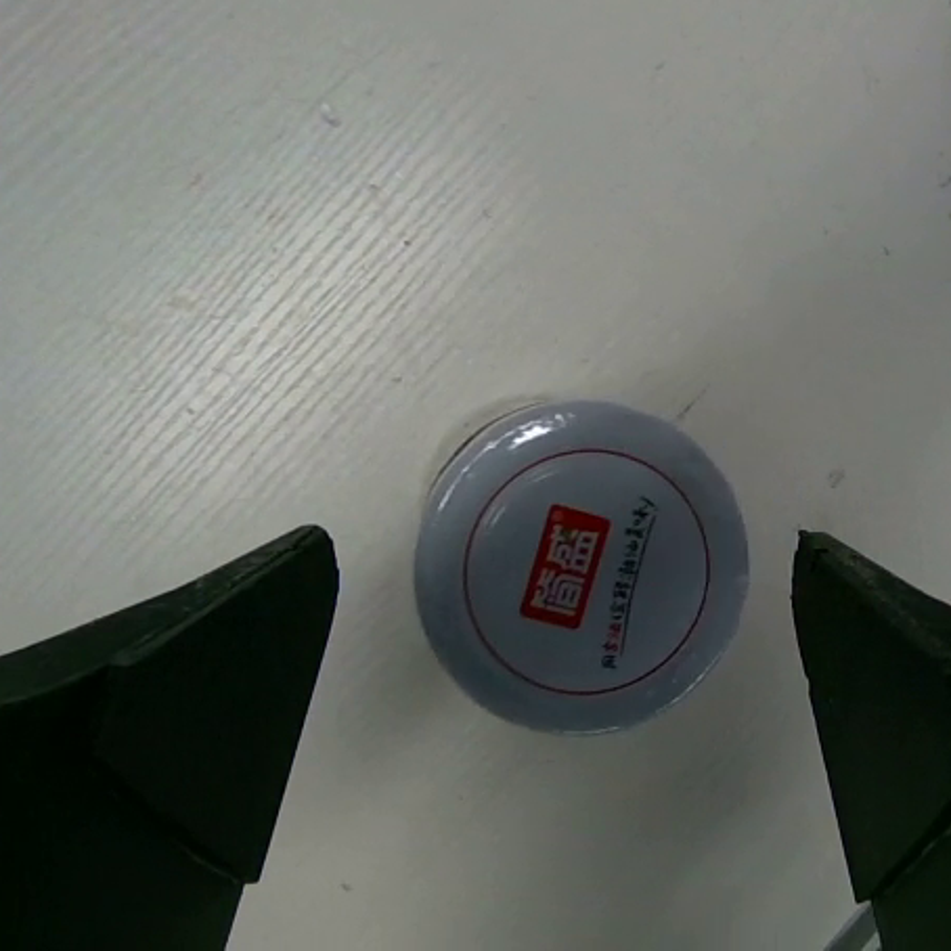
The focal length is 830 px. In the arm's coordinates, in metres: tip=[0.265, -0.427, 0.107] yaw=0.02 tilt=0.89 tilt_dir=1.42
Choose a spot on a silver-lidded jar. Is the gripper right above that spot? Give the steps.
Silver-lidded jar: pixel (581, 564)
Spot straight below the gripper: (560, 548)
Offset right in the picture ~ 0.003 m
Offset up in the picture ~ -0.002 m
Picture right, in the arm's axes = (cos(yaw), sin(yaw)) = (cos(0.02), sin(0.02)) = (1.000, 0.020)
Picture up, in the arm's axes = (-sin(yaw), cos(yaw)) = (-0.020, 1.000)
Move = offset right * picture right + offset up * picture up = 0.003 * (1.000, 0.020) + (-0.002) * (-0.020, 1.000) = (0.003, -0.002) m
Goal = tip + move = (0.265, -0.427) + (0.003, -0.002) = (0.268, -0.429) m
Length of the move = sqrt(0.003**2 + (-0.002)**2) = 0.004 m
Lined up (within 0.02 m)? 0.004 < 0.02, so yes
